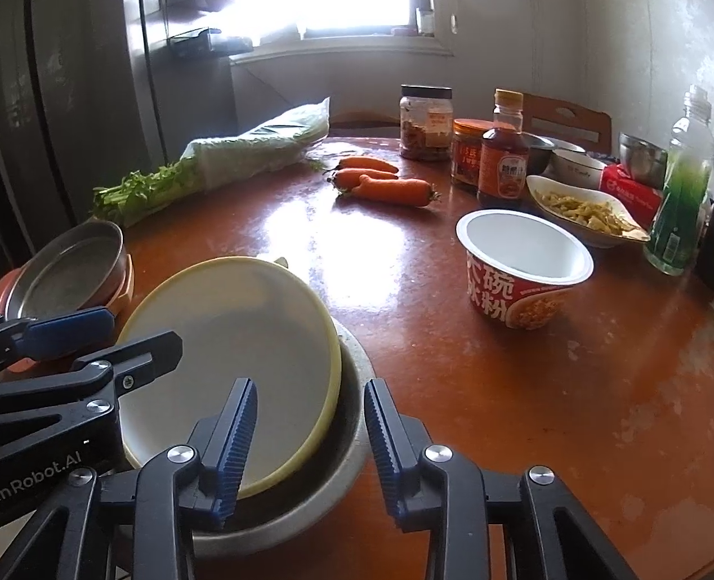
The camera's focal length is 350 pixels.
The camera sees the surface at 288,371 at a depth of 15.1 cm.
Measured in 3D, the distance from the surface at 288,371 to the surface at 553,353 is 18.2 cm.
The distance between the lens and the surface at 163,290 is 15.9 cm.
